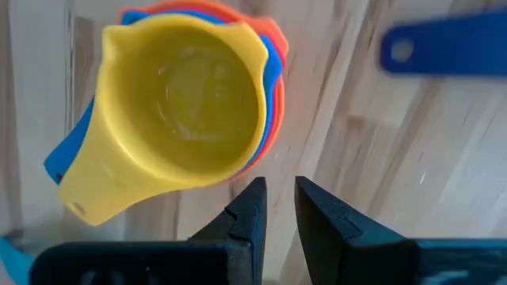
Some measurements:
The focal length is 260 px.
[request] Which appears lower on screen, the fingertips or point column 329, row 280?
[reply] point column 329, row 280
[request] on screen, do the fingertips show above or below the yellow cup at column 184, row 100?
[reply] below
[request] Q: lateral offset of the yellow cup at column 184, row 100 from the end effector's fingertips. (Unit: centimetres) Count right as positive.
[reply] -5.0
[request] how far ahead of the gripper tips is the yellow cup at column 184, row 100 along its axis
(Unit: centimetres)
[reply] 3.9
